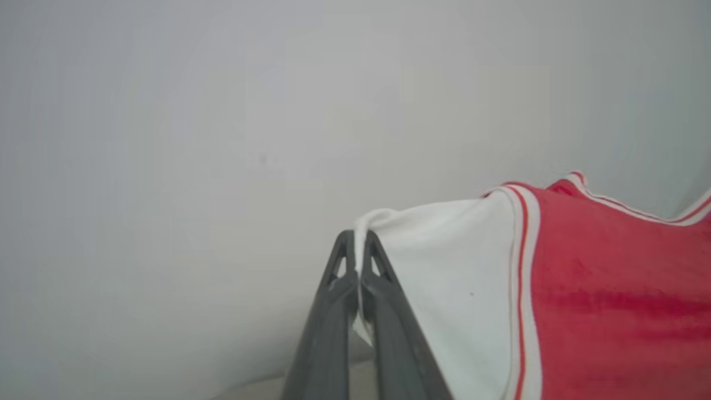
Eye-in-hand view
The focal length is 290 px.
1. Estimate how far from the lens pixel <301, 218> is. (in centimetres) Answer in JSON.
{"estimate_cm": 42.1}
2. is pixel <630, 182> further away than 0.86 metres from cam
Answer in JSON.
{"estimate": false}
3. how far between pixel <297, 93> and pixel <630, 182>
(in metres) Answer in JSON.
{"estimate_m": 0.568}
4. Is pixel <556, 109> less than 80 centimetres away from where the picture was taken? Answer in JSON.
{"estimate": true}
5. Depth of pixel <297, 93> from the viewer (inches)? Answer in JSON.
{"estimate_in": 13.6}
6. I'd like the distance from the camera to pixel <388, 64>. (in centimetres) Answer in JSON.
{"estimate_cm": 35.5}
